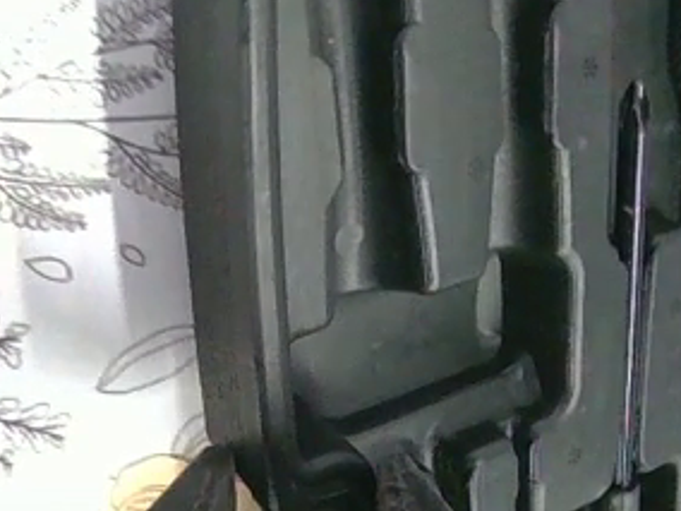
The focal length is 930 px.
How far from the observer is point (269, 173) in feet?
0.400

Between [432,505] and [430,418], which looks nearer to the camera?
[432,505]

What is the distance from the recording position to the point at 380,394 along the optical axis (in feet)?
0.503

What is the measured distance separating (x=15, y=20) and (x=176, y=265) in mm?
43

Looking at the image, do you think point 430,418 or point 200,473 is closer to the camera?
point 200,473

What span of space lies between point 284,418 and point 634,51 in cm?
9.1

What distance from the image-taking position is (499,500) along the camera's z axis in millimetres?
165

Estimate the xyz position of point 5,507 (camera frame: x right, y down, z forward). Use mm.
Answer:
(-53, 40, 142)

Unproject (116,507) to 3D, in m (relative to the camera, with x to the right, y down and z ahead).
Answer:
(-0.038, 0.042, 0.153)

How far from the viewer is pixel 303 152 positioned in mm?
127

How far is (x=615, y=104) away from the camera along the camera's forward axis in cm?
16.5

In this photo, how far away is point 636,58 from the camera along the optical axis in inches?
6.63

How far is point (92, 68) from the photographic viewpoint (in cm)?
13.7

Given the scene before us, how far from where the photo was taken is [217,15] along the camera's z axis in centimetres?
12.1

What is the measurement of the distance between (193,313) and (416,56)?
0.179 ft

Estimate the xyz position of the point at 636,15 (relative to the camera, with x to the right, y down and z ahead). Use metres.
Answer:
(0.051, -0.041, 0.167)

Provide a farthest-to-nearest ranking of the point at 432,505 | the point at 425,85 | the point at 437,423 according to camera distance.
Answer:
the point at 437,423
the point at 425,85
the point at 432,505

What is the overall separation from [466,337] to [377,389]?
0.069 feet

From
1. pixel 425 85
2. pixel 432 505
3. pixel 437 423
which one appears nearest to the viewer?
pixel 432 505

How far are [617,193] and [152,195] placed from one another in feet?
0.270

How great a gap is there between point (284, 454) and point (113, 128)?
0.054 metres

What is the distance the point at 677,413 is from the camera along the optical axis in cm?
19.1
